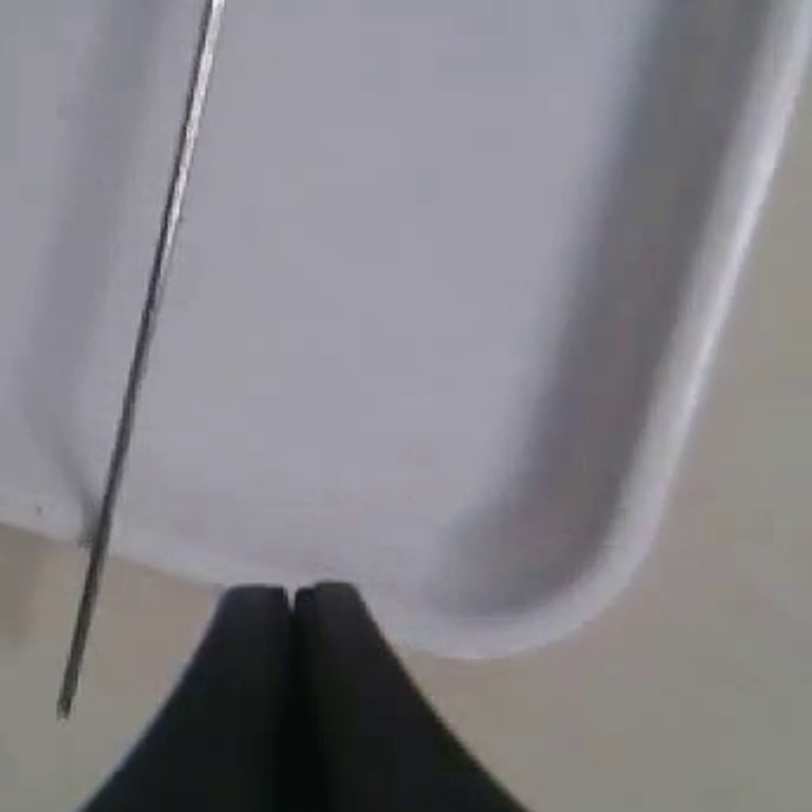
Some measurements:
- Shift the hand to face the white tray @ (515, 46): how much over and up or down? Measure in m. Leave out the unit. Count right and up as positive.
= 0.034, 0.056
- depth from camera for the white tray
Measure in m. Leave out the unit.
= 0.170
